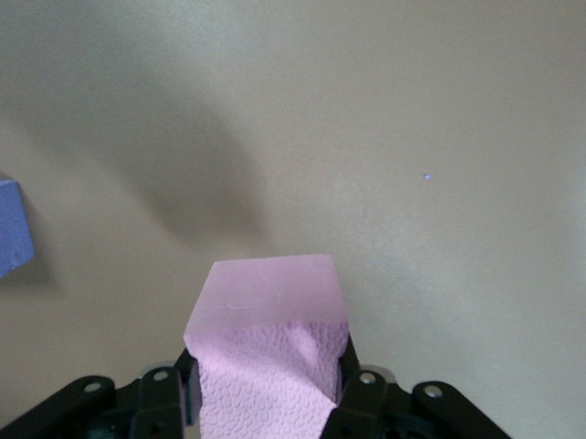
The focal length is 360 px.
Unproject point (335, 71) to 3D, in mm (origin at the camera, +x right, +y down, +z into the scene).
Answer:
(29, -110, 256)

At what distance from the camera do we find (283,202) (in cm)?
28.0

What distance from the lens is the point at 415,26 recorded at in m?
0.251

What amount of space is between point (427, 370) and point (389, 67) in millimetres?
273

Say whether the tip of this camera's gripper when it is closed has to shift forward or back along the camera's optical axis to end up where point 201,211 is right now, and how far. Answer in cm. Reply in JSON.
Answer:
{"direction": "forward", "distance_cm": 11.2}

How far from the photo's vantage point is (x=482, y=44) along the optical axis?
25.8cm

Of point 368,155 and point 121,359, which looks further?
point 121,359

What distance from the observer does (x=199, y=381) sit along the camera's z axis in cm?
13.4

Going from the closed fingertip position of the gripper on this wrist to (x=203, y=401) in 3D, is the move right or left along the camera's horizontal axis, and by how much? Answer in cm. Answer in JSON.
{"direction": "left", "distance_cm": 2.4}

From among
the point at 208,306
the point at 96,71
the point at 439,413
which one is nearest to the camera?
the point at 439,413

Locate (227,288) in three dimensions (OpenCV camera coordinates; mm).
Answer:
(-29, 28, 152)

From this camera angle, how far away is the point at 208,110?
10.09 inches

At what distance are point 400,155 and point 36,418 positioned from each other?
0.851 ft

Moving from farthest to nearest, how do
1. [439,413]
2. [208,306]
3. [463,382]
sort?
1. [463,382]
2. [208,306]
3. [439,413]

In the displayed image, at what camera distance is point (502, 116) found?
0.275 m

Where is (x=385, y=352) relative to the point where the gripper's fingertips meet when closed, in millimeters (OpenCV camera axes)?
(93, 57, 162)

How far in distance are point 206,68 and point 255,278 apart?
0.167 m

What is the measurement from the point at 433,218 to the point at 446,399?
211 mm

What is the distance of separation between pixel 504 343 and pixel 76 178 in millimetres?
398

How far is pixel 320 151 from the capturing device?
27.1 centimetres

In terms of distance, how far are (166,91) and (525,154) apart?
0.282m

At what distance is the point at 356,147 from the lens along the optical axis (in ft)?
0.893

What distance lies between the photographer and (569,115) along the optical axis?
0.279 meters

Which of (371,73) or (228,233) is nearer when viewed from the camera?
(371,73)

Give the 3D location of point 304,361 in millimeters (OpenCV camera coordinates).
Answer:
(3, 50, 129)

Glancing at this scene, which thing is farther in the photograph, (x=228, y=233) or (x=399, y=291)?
(x=399, y=291)

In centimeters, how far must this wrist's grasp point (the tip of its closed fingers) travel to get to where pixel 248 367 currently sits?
3.8
